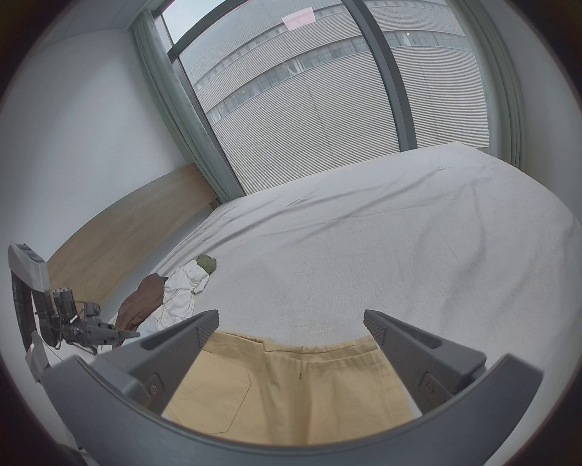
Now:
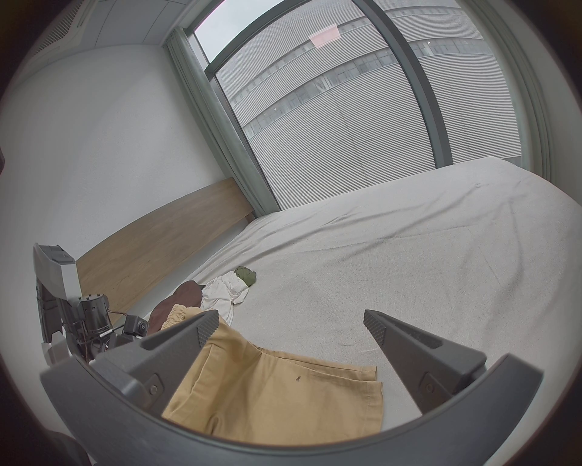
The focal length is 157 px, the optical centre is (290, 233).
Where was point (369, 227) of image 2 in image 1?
[327, 208]
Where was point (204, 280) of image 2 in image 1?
[167, 272]
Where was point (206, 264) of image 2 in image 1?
[170, 255]
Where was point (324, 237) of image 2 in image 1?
[283, 220]
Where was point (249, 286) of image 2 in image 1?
[209, 273]
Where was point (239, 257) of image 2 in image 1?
[201, 245]
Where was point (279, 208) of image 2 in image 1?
[244, 194]
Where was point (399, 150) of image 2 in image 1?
[363, 134]
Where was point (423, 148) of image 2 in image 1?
[388, 132]
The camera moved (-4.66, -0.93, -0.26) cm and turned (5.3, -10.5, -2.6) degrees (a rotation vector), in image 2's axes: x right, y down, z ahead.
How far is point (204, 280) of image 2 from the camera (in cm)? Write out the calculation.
Match in image 1: (167, 272)
Lens distortion: too large to triangulate
Depth ≈ 71.8 cm
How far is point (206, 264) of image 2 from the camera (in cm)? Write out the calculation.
Match in image 1: (170, 255)
Lens distortion: too large to triangulate
Depth ≈ 91.1 cm
